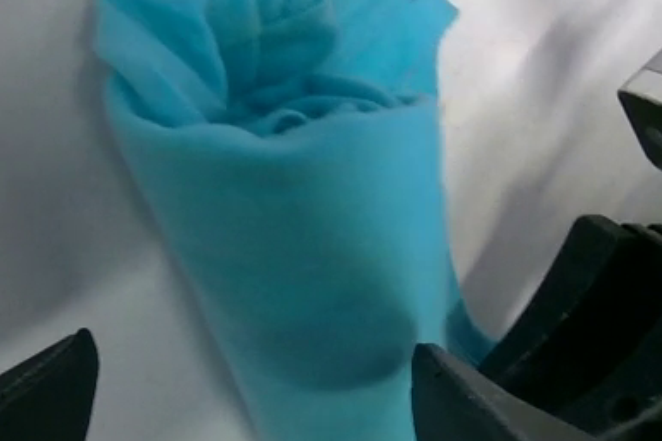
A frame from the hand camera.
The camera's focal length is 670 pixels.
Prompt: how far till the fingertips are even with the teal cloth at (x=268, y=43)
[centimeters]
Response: 5.7

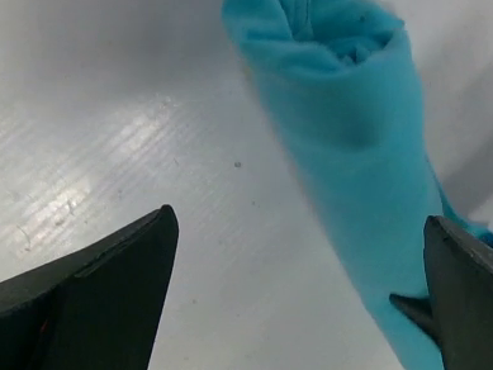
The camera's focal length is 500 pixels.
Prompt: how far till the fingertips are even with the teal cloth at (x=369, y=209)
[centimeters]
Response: 4.1

